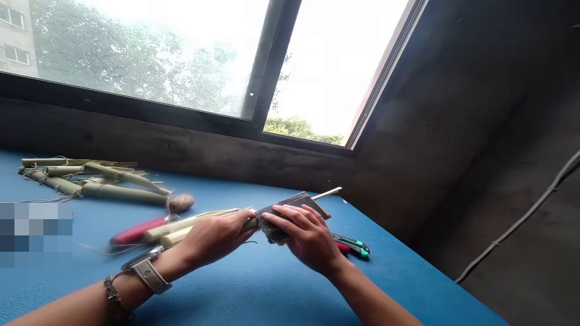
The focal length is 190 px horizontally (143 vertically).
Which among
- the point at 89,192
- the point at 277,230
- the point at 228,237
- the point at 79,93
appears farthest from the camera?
the point at 79,93

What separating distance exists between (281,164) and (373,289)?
2.021 feet

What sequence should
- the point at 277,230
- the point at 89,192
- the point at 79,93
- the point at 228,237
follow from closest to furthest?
the point at 228,237 → the point at 277,230 → the point at 89,192 → the point at 79,93

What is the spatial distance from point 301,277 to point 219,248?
0.159 meters

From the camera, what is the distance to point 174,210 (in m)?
0.374

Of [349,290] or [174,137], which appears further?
[174,137]

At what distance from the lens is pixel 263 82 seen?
27.20 inches

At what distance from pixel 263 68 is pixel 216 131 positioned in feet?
1.060

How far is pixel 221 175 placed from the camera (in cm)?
75.6

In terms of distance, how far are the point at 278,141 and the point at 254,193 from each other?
31.9cm

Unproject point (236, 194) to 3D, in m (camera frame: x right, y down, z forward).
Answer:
(-0.238, 0.185, 0.803)

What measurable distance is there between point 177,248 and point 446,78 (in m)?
1.088

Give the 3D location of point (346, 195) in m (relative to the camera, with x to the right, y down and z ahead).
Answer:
(0.250, 0.197, 0.882)

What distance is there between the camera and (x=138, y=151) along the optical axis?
2.132 feet

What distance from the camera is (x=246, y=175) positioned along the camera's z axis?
2.563 feet

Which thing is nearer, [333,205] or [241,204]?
[333,205]

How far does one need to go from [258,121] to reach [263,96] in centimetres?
11.0

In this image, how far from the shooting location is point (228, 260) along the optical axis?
0.286m

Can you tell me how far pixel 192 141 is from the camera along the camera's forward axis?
26.80 inches

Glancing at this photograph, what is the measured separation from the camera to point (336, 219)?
57.9 cm

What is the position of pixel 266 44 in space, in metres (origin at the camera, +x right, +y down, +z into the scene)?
(-0.083, -0.512, 0.661)

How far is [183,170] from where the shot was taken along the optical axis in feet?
2.326

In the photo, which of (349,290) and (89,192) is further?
(89,192)
